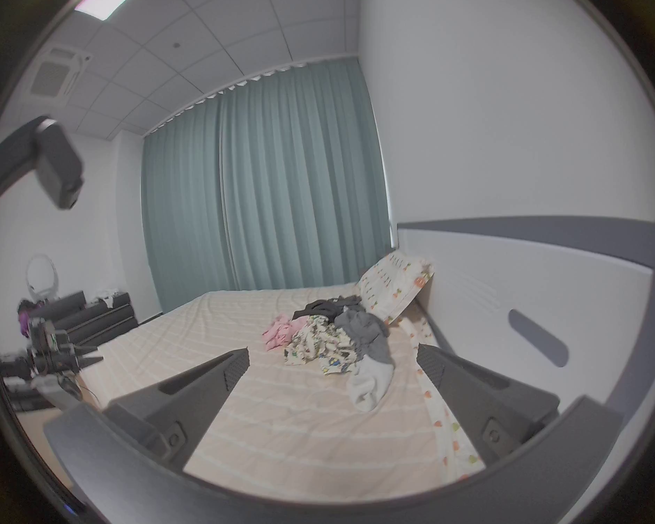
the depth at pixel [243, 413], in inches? 15.6 inches
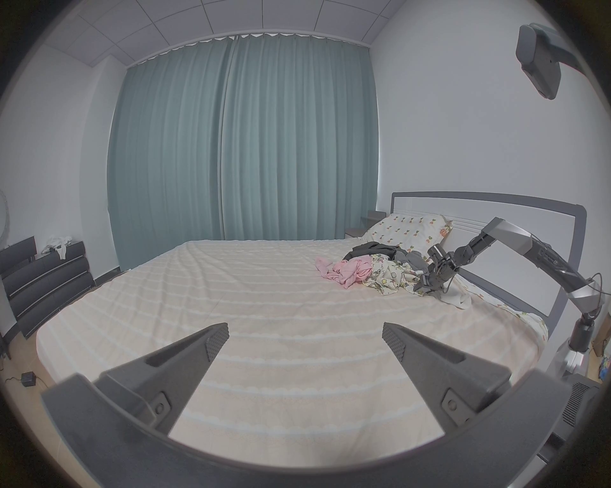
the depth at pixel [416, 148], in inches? 41.5 inches
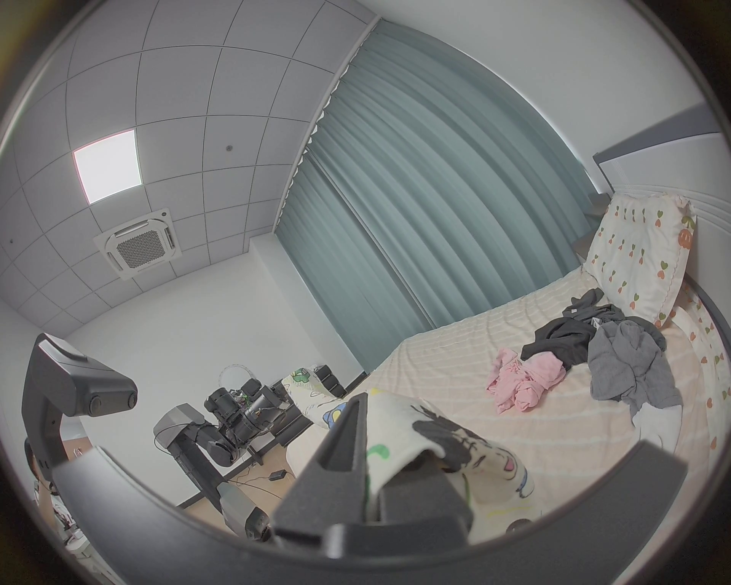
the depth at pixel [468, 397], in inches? 25.6 inches
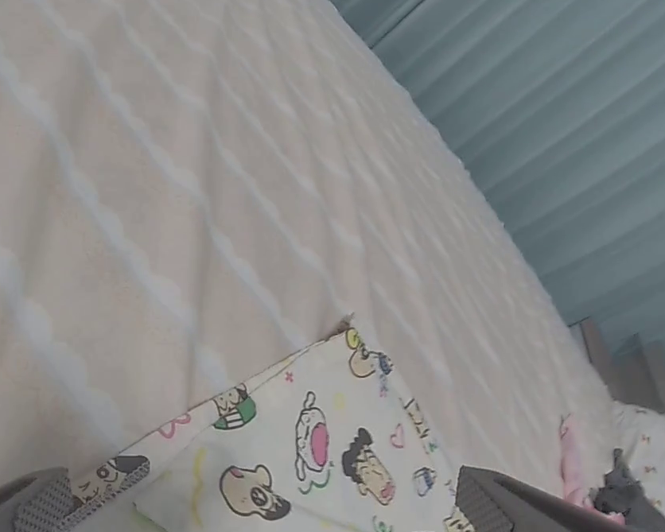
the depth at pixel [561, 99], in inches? 44.7 inches
